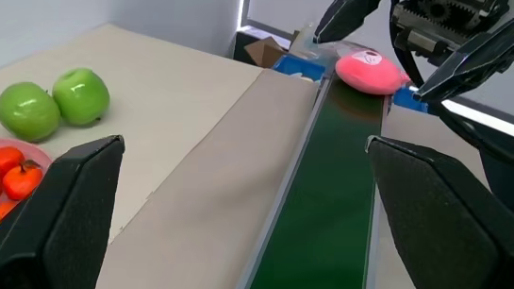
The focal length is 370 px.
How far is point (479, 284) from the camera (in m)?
0.062
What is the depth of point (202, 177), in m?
0.471
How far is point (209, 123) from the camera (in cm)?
57.0
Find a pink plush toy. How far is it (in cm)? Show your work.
Location: (369, 72)
Edge pixels: (343, 57), (397, 89)
Span in the image = sqrt((397 - 343)**2 + (89 - 57)**2) = 63 px
True span ~ 10.3 cm
Depth = focal length * true span / span in the image = 370 * 10.3 / 63 = 60.5 cm
